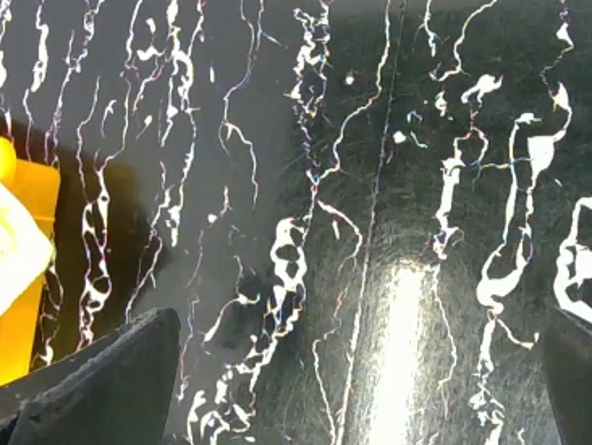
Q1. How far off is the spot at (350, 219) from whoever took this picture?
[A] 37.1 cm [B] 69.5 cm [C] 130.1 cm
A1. A

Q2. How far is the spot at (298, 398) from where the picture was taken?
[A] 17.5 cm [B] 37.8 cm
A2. B

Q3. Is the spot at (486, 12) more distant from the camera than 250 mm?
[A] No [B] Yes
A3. B

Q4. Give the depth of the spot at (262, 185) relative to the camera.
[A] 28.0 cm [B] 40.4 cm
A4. B

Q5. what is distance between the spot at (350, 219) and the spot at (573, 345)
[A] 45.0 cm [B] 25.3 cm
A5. B

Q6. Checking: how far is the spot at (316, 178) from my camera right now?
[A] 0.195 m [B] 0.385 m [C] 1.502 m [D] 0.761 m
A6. B

